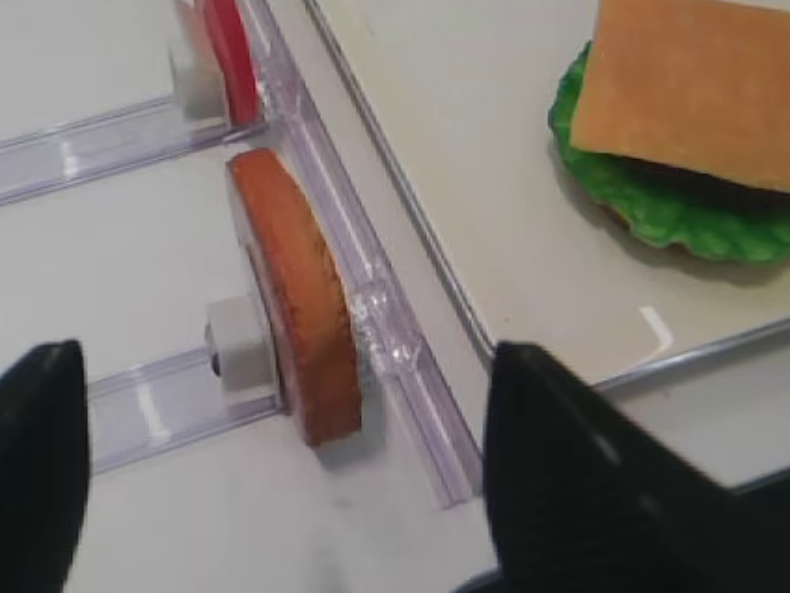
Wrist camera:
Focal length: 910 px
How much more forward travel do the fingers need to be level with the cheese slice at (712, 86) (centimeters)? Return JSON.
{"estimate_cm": 23.2}
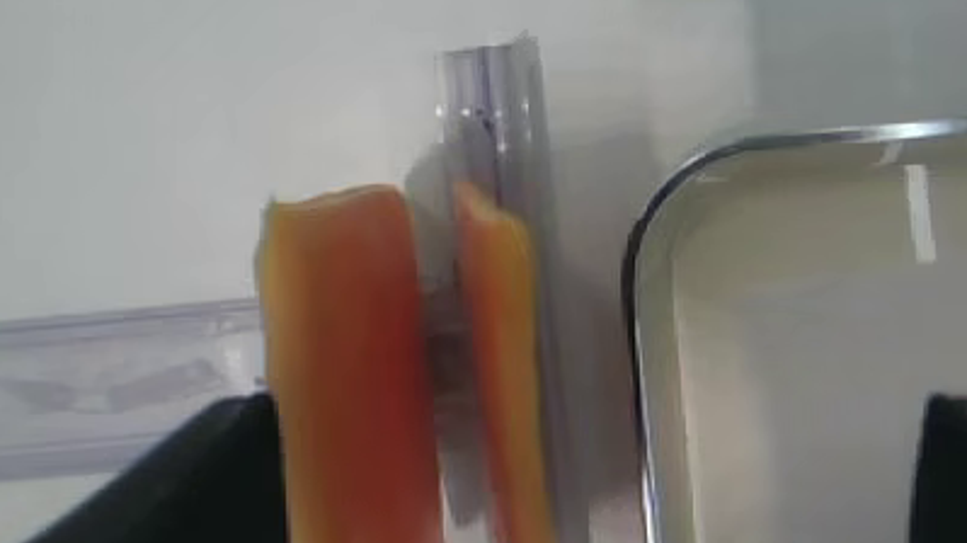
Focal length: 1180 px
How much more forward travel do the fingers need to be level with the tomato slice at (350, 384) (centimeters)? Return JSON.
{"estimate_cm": 5.8}
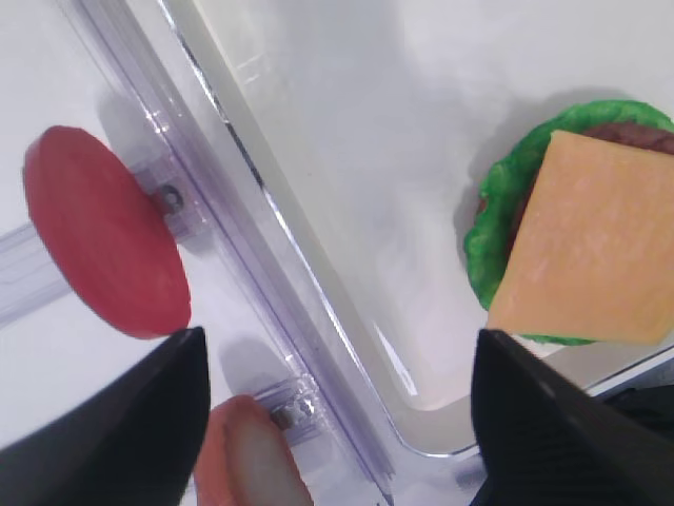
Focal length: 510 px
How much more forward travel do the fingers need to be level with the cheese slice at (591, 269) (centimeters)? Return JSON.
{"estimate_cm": 8.8}
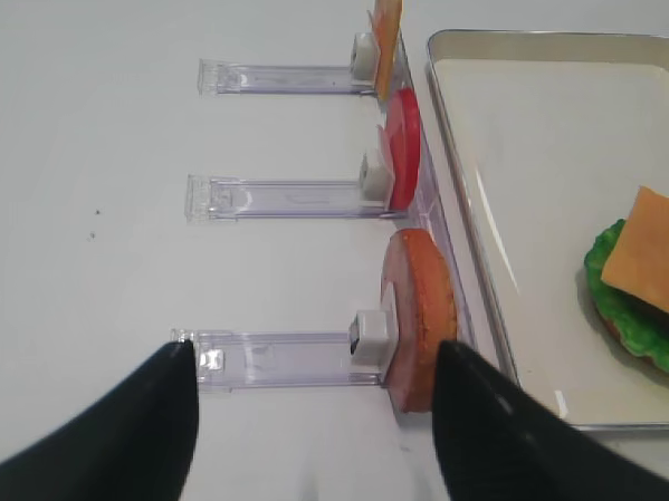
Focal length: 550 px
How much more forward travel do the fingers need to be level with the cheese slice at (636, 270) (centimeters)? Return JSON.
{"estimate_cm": 19.4}
